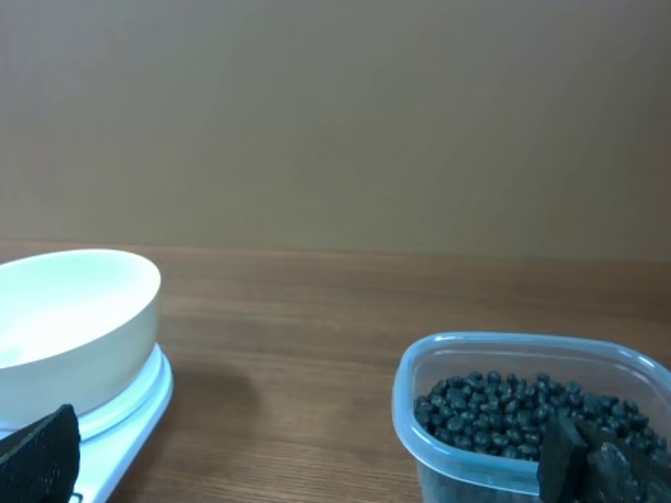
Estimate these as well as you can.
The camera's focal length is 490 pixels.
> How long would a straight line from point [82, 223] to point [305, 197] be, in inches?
13.0
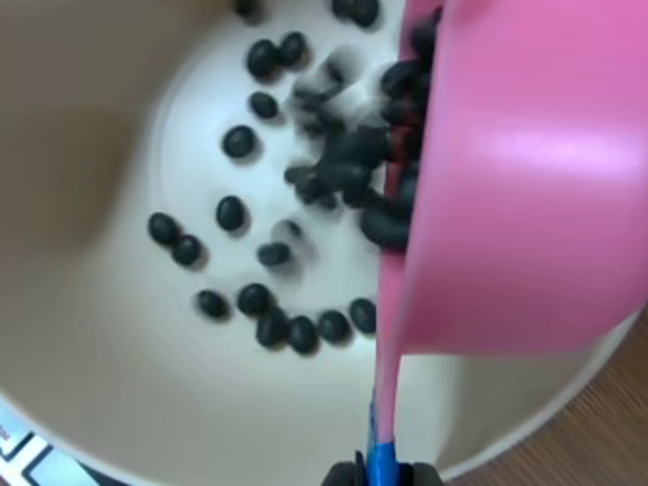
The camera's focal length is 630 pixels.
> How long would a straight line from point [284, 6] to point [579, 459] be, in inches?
7.3
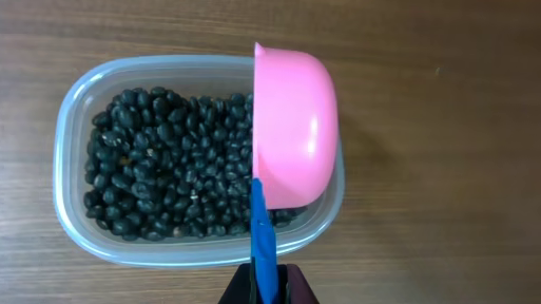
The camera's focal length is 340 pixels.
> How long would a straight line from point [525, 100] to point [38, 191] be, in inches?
17.4
